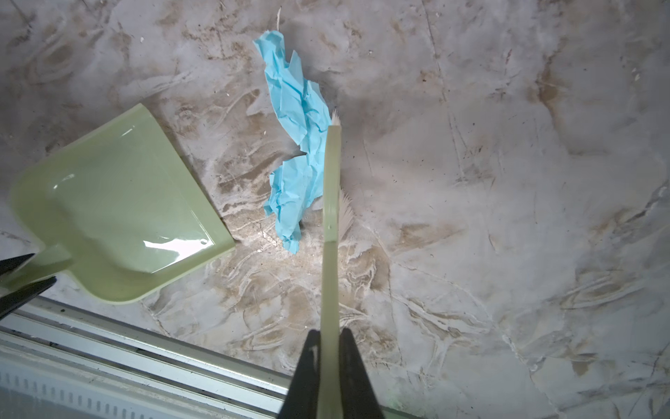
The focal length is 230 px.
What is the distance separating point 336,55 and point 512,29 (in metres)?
0.131

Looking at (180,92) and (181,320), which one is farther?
(181,320)

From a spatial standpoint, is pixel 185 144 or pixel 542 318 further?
pixel 542 318

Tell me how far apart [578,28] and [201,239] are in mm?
348

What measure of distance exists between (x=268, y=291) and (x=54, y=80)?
252mm

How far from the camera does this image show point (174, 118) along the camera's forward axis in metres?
0.202

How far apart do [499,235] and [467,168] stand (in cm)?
6.8

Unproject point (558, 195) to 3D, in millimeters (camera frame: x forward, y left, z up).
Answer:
(203, -198, 10)

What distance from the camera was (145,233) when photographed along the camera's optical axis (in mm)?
221

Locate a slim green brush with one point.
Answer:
(332, 203)

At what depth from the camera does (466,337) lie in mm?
242

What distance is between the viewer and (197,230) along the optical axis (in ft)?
0.743

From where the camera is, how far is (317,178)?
0.206 metres

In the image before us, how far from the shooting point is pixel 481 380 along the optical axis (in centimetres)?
25.4

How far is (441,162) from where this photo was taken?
0.658ft

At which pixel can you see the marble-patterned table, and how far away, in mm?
[508,182], 202 mm

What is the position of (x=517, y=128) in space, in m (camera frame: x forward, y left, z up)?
(0.191, -0.153, 0.060)

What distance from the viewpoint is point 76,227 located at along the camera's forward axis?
0.669ft

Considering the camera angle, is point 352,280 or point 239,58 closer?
point 239,58
